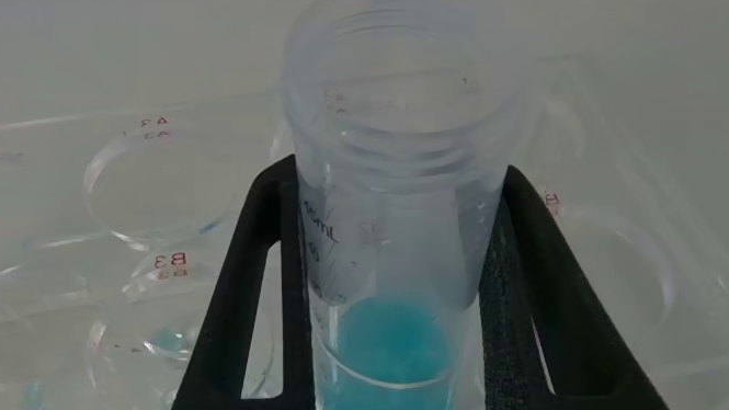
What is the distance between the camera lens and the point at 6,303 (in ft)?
0.678

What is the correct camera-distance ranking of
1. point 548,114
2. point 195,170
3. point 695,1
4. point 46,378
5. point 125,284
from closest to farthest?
point 46,378
point 125,284
point 195,170
point 548,114
point 695,1

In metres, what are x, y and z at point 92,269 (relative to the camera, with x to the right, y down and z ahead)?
(-0.085, 0.020, 0.217)

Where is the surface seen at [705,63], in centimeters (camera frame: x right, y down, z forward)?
(14.2, -5.9, 30.2)

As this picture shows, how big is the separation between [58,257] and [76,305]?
0.068ft

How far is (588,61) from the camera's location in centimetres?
29.4

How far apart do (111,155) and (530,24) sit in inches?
7.04

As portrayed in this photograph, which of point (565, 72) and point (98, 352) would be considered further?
point (565, 72)

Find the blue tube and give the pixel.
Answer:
(391, 252)

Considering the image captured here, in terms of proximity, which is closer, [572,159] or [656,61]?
[572,159]

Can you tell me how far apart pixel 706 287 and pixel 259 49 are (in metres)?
0.184

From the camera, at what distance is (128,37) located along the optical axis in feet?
0.930

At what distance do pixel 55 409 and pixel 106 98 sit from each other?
0.409ft

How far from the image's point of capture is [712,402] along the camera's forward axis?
0.207 metres

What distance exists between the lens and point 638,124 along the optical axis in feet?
0.903

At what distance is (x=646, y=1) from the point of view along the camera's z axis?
323 millimetres

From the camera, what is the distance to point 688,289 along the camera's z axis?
23.1 centimetres

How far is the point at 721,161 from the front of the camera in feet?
0.881
